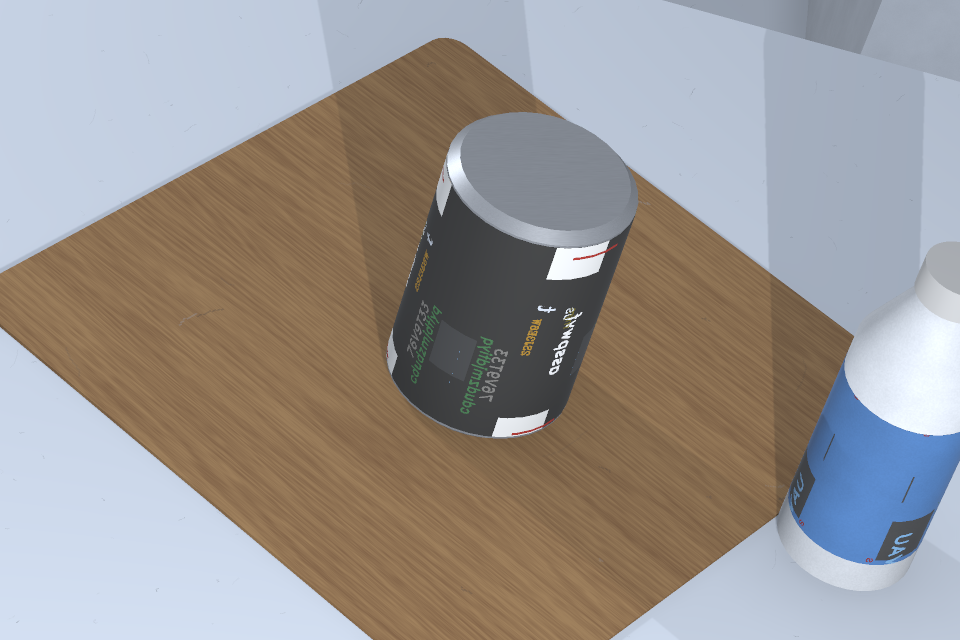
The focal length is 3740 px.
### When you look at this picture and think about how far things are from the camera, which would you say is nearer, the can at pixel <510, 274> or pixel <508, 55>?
The can at pixel <510, 274>, by the look of it.

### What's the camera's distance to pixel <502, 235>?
1.37 meters or so.

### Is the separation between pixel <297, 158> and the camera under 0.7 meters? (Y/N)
N

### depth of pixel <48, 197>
Approximately 1.49 meters.

